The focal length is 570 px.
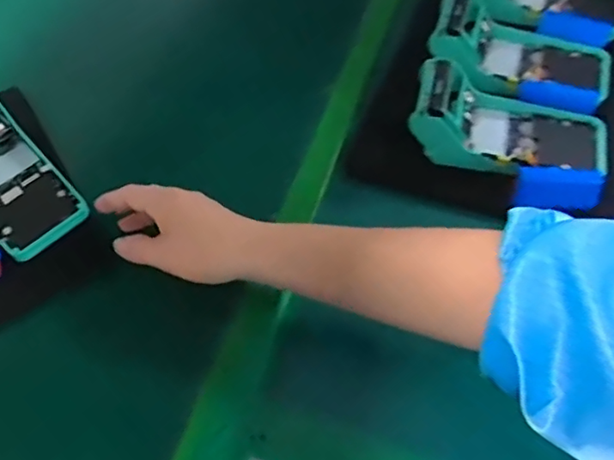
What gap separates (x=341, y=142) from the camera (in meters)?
0.53

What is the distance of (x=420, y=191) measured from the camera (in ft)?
1.74

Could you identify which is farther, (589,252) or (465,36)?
(465,36)

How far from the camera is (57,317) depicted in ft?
1.54

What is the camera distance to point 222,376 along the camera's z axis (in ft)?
1.50

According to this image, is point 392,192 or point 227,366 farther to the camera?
point 392,192

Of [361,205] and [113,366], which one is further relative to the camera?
[361,205]

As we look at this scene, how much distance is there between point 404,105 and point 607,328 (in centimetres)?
29.6

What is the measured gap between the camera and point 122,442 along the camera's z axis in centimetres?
46.3

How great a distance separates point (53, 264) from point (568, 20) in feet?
1.88

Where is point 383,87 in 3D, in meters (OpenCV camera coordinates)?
(0.072, -0.136, 0.548)

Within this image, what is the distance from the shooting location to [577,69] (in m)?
0.63

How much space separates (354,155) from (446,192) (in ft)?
0.29

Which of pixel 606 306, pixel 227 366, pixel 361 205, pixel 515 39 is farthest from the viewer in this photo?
pixel 515 39

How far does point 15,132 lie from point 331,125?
0.957 ft

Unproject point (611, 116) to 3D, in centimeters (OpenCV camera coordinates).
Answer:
(28.1, -10.5, 54.4)

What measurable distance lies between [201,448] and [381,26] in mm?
454

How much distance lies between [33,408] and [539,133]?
19.64 inches

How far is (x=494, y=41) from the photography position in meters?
0.60

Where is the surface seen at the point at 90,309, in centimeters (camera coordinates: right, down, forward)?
(-18.3, 6.7, 47.7)

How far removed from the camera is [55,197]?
0.48m

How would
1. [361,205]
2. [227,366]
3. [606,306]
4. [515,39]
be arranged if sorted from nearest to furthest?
[606,306] → [227,366] → [361,205] → [515,39]

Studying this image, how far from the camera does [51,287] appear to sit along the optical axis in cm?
47.1
